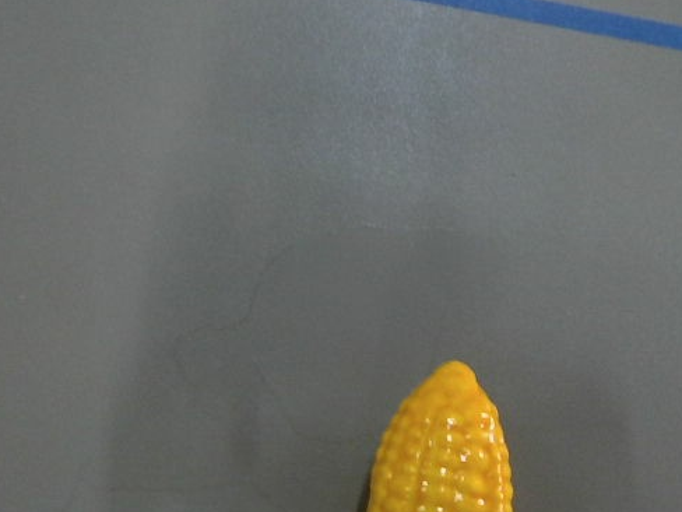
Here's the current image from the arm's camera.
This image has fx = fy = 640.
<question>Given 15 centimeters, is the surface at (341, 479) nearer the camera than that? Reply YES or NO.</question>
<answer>NO</answer>
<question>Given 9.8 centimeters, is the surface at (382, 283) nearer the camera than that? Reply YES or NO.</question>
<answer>NO</answer>
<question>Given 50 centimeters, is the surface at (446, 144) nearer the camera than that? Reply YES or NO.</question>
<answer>YES</answer>
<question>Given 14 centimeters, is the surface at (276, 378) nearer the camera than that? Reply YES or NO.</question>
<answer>NO</answer>
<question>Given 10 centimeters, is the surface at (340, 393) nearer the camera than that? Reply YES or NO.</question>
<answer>NO</answer>
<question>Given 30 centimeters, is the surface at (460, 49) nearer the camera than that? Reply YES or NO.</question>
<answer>YES</answer>
